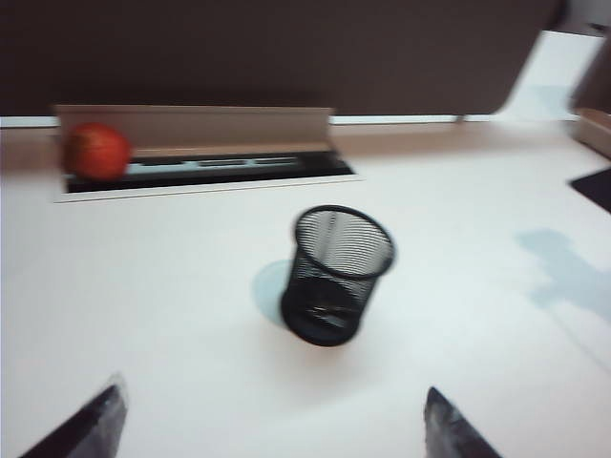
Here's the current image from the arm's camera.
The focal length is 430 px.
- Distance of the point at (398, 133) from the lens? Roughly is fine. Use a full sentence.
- In camera coordinates, the point at (398, 133) has a depth of 78 centimetres.
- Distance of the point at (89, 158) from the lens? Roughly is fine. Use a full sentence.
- In camera coordinates, the point at (89, 158) has a depth of 48 centimetres.
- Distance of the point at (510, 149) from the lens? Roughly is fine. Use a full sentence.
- In camera coordinates, the point at (510, 149) has a depth of 83 centimetres.
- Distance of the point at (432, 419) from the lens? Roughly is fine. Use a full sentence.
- In camera coordinates, the point at (432, 419) has a depth of 9 centimetres.
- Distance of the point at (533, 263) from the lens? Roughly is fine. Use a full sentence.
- In camera coordinates, the point at (533, 263) has a depth of 56 centimetres.
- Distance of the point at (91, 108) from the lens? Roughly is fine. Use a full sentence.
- In camera coordinates, the point at (91, 108) has a depth of 52 centimetres.
